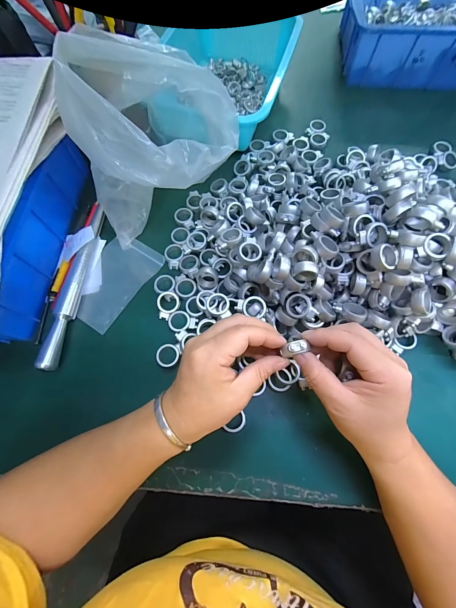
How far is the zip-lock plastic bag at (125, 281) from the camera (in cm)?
34.4
